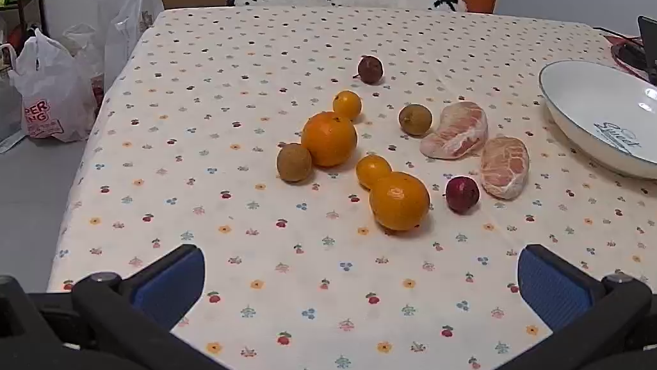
**Question:** which way must the plate at (625, 122) travel sideways to end up centred in the photo?
**Answer:** left

**Question:** Is the width of the small orange at (330, 136) too great for fingers that open to 20 millimetres?
**Answer:** Yep

**Question:** Which direction, right or left, gets the plate at (625, 122) over to the brown fruit at (295, 159)?
**Answer:** left

**Question:** Someone wants to drag the plate at (625, 122) to the small orange at (330, 136). Do they drag it right or left in the picture?
**Answer:** left

